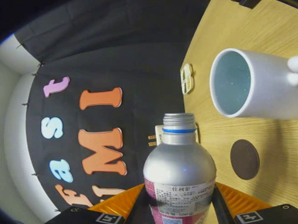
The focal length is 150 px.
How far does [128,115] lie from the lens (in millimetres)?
996

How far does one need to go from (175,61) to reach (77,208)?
1022 mm

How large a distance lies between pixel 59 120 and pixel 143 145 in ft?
2.22

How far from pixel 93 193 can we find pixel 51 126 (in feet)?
2.09

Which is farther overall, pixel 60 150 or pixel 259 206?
pixel 60 150

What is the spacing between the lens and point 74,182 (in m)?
0.89

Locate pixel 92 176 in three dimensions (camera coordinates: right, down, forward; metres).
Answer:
(-0.413, 0.482, 0.902)

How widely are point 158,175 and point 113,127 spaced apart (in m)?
0.91

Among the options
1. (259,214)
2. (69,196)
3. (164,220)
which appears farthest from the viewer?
(69,196)

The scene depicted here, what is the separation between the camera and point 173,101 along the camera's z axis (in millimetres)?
958

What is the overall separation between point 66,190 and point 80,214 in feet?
3.83

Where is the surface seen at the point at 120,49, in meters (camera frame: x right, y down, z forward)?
(-0.220, -0.514, 0.986)

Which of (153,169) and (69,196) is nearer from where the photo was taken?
(153,169)

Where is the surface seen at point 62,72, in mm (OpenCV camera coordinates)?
(-701, -385, 1025)

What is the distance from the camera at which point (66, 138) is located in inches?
38.20

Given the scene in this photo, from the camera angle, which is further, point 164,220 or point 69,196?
point 69,196

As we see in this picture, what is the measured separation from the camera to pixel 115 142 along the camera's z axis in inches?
37.75

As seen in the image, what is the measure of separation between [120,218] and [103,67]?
1062mm

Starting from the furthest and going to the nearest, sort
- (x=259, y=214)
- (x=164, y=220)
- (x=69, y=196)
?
1. (x=69, y=196)
2. (x=164, y=220)
3. (x=259, y=214)

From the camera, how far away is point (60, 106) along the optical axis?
1.03m

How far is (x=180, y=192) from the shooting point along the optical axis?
9.3cm

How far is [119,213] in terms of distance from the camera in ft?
0.26

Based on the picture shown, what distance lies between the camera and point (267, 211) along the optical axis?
4.8cm
